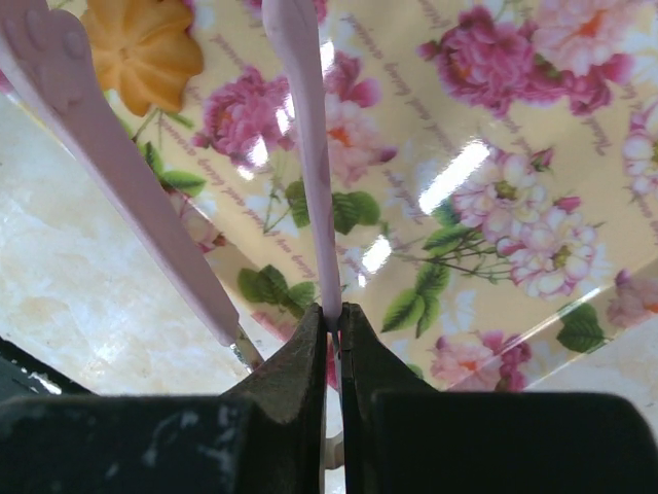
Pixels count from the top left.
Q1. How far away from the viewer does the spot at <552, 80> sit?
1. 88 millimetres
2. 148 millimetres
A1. 2

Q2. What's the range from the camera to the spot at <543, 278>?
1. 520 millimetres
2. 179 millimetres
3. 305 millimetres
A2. 2

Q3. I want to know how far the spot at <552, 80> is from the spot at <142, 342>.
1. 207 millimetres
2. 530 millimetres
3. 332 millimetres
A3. 1

